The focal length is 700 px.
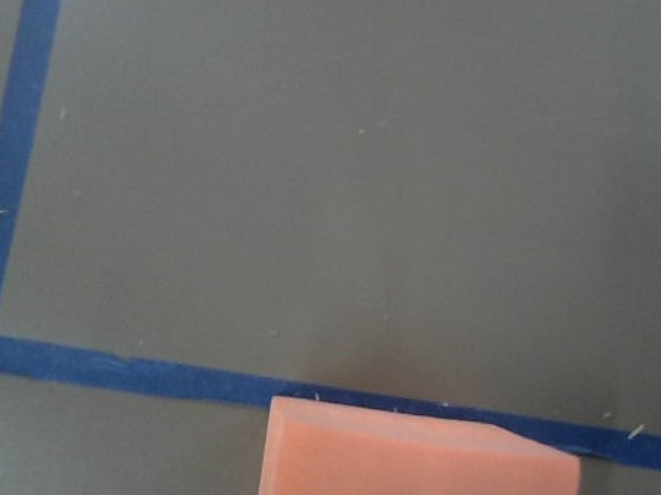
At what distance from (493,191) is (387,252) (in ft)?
0.118

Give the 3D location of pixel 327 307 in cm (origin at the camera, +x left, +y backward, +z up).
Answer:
(0.1, -19.5, -1.7)

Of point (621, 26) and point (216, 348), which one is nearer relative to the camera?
point (216, 348)

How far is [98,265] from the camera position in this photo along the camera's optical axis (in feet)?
0.632

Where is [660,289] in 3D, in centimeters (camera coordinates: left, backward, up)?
(-9.8, -20.1, -1.2)

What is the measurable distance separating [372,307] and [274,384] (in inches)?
1.36

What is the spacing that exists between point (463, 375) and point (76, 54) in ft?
0.460

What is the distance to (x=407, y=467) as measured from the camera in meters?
0.130

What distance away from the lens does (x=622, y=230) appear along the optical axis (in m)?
0.203

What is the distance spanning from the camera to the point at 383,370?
0.633 feet

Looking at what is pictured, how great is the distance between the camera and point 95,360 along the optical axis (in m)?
0.189

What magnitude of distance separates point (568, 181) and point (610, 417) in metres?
0.070

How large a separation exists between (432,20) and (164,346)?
122 millimetres

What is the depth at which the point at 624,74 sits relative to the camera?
8.27 inches

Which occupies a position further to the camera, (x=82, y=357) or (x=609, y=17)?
(x=609, y=17)

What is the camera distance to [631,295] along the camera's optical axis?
7.89 inches

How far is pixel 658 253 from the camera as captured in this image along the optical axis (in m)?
0.203

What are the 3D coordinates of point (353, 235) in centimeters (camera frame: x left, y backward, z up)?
(-0.6, -19.8, 0.3)

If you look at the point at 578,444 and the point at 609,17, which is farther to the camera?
the point at 609,17

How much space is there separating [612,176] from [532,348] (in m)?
0.057

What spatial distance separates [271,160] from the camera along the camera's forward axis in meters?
0.199
